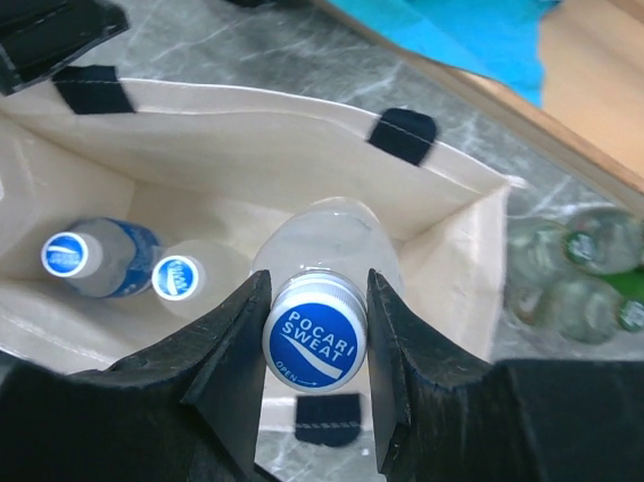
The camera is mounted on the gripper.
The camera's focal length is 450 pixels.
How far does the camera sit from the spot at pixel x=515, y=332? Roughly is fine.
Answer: 20 inches
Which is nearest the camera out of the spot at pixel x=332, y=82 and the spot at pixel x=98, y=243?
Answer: the spot at pixel x=98, y=243
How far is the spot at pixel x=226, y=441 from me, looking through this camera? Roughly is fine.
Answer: 3 inches
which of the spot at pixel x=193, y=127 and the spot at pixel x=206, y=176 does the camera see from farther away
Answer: the spot at pixel x=206, y=176
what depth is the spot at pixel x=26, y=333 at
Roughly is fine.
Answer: 10 inches
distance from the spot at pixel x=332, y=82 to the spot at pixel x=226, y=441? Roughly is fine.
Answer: 19 inches
